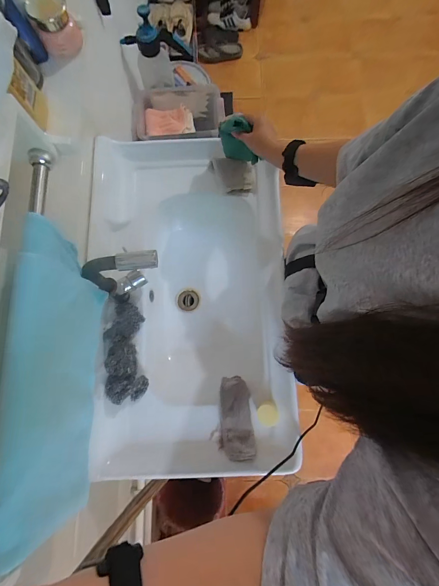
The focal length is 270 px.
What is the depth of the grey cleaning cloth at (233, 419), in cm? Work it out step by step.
Opposite edges: (225, 377), (235, 462)
Actual size ≈ 19.3 cm
Size in the image = sqrt((235 - 225)^2 + (462 - 377)^2) = 86 px
Depth = focal length * actual size / size in the image = 270 * 19.3 / 86 = 60.6 cm
